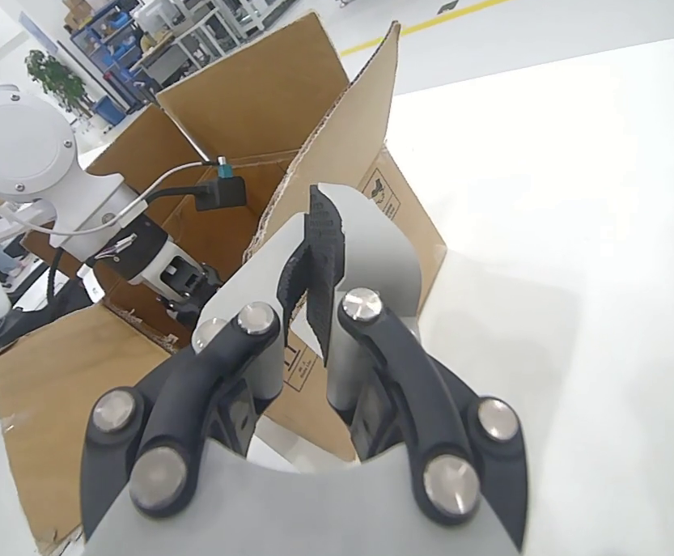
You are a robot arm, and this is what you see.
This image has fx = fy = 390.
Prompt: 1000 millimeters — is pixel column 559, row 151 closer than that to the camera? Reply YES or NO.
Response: YES.

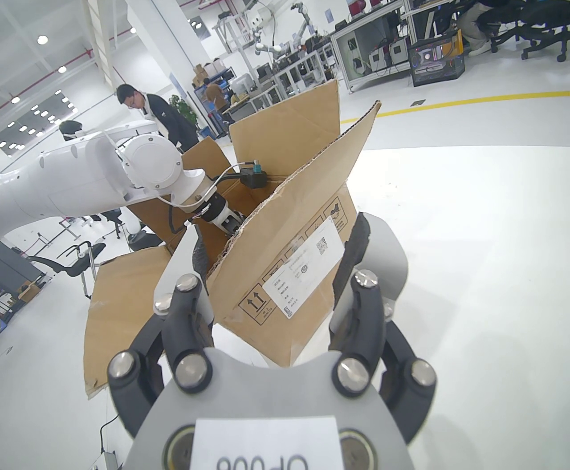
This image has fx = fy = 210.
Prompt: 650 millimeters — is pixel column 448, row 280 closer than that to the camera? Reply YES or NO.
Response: YES.

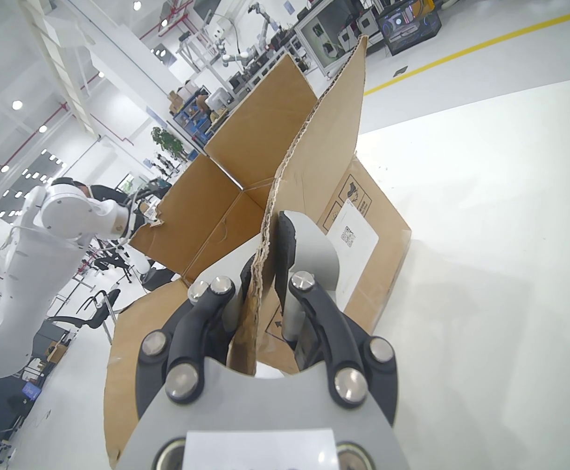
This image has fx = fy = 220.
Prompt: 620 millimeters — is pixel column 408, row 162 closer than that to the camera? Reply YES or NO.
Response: YES.

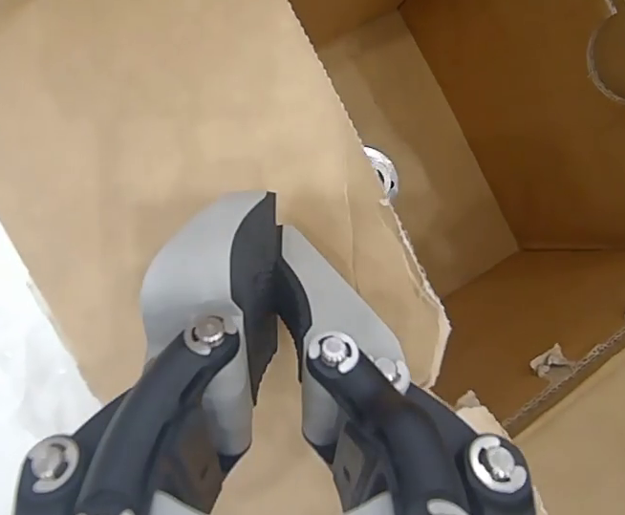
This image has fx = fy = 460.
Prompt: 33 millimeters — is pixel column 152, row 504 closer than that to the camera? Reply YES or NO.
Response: NO.

